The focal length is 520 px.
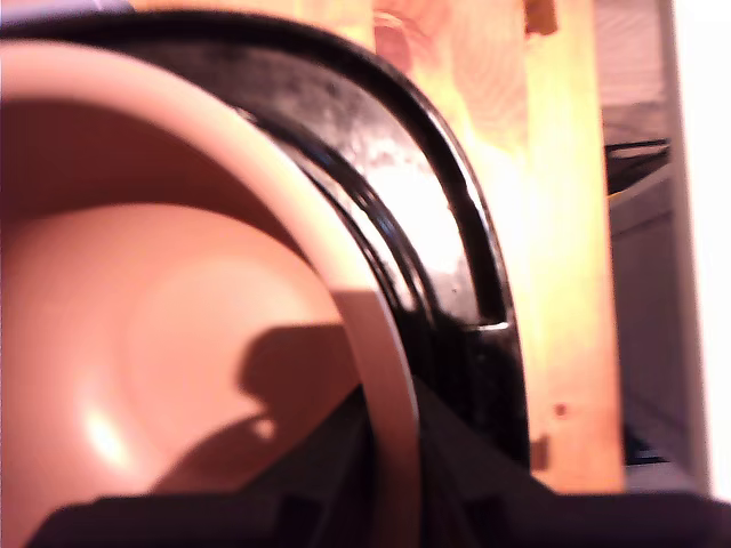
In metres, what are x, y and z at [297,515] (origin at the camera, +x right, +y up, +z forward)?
(-0.009, -0.031, 0.067)

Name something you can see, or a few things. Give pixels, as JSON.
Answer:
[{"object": "pot", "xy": [173, 344]}]

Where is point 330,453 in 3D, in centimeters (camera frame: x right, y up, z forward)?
(-0.7, -3.2, 9.2)

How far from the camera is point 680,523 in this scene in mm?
52

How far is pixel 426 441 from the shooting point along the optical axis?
10.1cm

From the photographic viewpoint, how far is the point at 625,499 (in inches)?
2.20

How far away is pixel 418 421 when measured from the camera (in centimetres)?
10.7

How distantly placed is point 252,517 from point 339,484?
0.104 ft

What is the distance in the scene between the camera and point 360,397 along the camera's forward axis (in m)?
0.116

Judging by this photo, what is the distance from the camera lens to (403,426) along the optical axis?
0.105m

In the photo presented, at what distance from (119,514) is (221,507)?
0.011 meters

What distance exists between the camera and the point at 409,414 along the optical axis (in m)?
0.105

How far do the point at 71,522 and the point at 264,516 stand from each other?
21 millimetres

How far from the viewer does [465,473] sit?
8.4cm
